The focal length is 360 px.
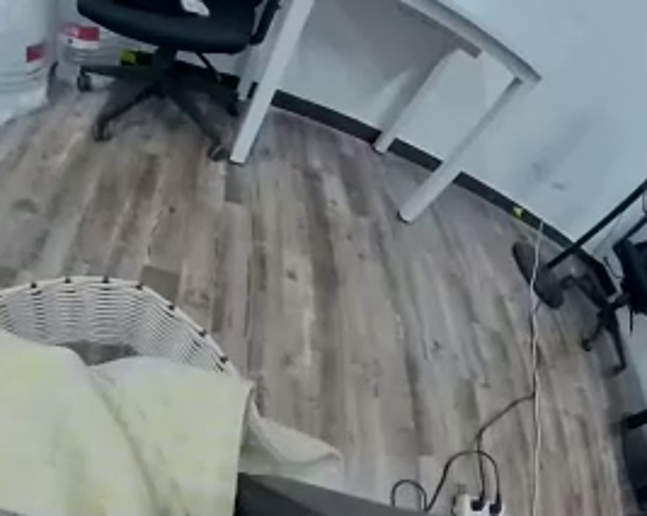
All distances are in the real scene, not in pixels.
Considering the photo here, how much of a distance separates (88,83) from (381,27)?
1351mm

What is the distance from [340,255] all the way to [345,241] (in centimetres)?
8.7

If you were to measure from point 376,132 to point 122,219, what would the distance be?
1.507 metres

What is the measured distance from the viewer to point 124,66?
1.307 m

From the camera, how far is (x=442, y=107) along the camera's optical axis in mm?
1973

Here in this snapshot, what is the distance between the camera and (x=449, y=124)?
2045 mm

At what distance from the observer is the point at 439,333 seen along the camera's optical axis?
136.9 centimetres

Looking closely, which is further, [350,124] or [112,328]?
[350,124]

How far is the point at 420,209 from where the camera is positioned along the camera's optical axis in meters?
1.702

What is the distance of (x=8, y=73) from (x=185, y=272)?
975 mm

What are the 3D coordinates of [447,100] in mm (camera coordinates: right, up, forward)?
(664, 795, 1945)

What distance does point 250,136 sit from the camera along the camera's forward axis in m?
1.340

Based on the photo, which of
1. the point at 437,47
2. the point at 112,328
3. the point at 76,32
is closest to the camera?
the point at 112,328

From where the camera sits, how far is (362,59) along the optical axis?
1.786 metres

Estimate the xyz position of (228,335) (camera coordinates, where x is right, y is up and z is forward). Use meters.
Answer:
(-0.236, -0.201, 0.919)

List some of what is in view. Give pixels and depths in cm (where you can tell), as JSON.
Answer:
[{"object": "yellow cloth", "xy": [98, 463]}, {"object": "basket", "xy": [39, 311], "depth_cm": 37.1}]

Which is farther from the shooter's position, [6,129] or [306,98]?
[306,98]

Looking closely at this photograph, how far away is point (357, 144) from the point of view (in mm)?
2008
